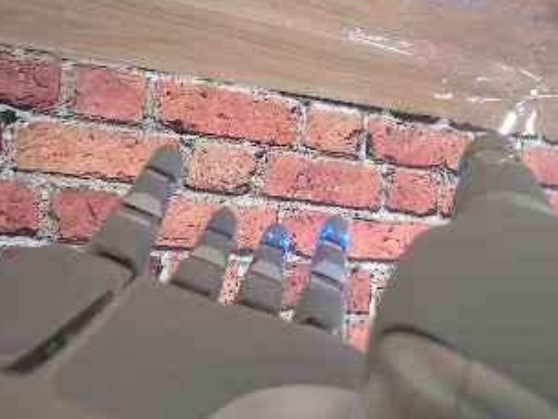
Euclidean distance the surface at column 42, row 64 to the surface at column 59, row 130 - 73 mm.
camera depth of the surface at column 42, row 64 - 487 mm.
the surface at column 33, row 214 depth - 482 mm.
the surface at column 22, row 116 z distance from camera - 482 mm.
